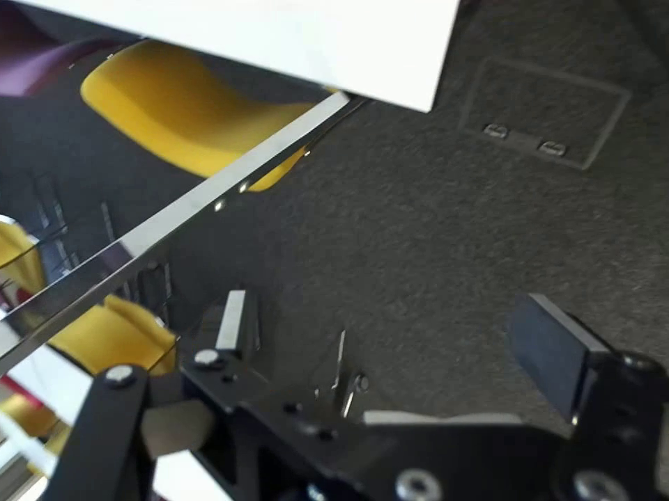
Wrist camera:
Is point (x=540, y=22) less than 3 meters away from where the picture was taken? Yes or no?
Yes.
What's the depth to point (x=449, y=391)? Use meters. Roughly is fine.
2.00 meters.
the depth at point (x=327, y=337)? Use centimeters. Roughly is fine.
219 centimeters.
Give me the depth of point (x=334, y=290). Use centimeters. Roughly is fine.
200 centimeters.
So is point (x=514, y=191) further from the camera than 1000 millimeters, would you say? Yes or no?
Yes.
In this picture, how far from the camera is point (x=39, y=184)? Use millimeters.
2781 millimeters.
